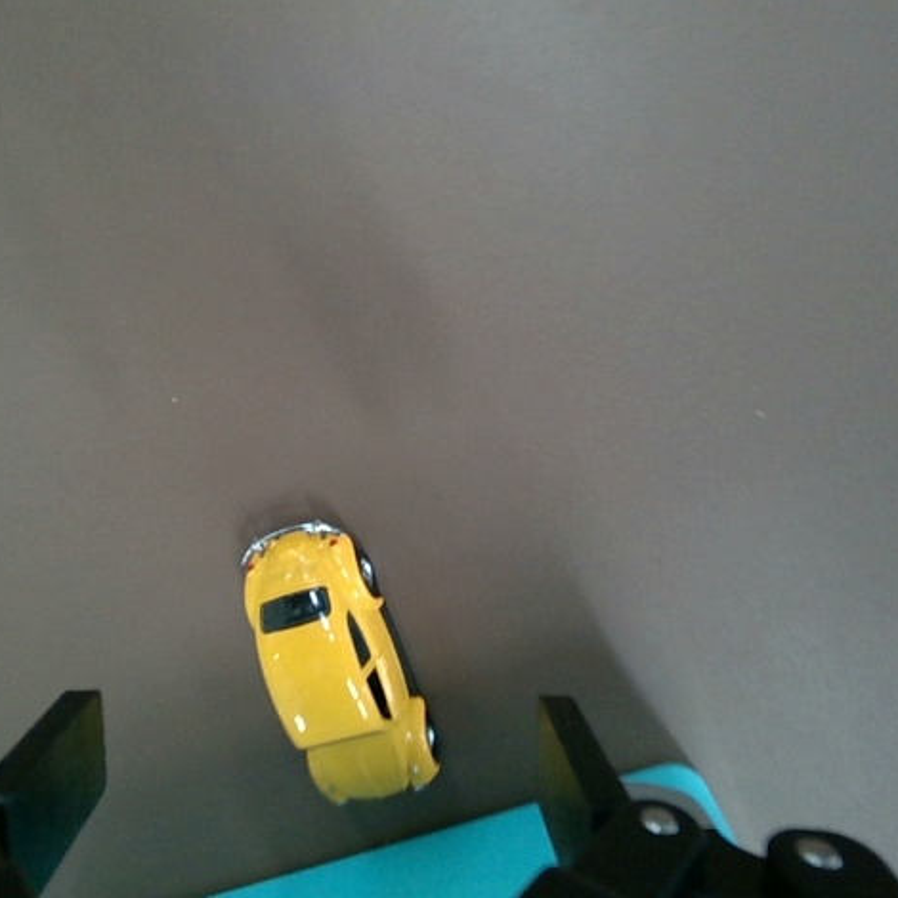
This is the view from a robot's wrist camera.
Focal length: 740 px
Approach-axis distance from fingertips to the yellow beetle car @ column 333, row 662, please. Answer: 8.3 centimetres.
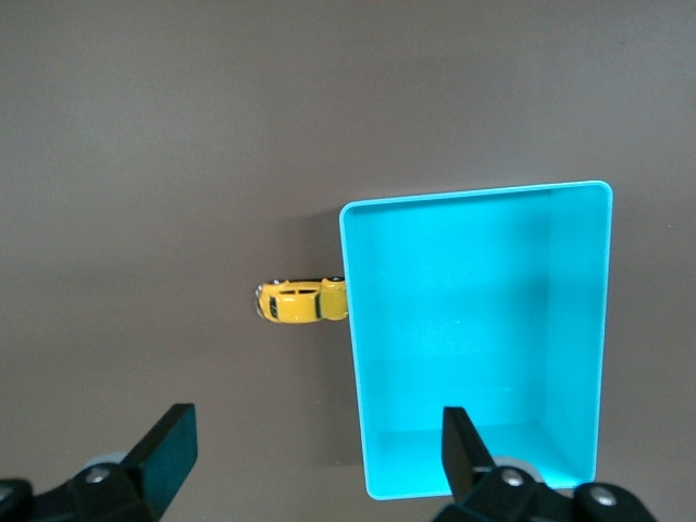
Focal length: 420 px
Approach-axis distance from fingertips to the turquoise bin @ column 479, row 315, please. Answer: 33.2 centimetres.
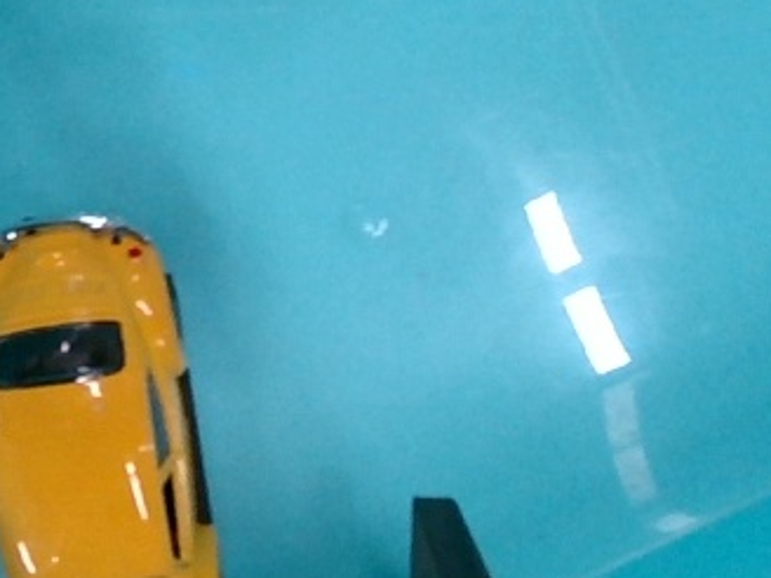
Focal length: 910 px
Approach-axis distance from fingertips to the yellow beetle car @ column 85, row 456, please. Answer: 1.1 centimetres.
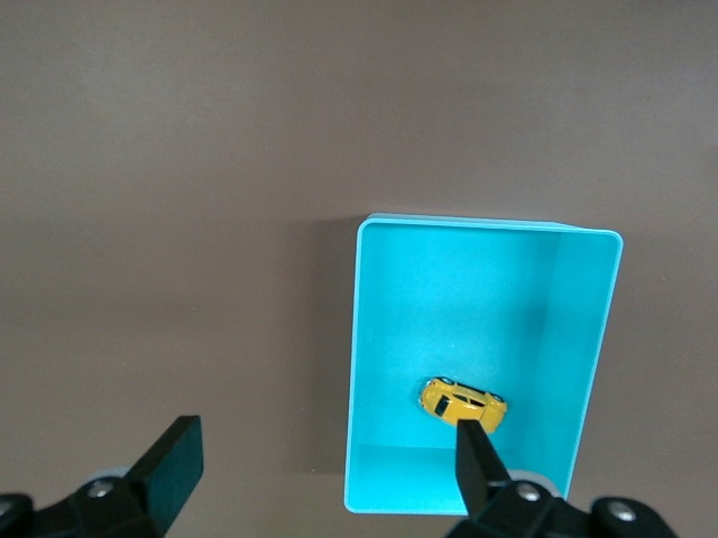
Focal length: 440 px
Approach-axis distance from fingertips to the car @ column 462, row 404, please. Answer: 32.4 centimetres.
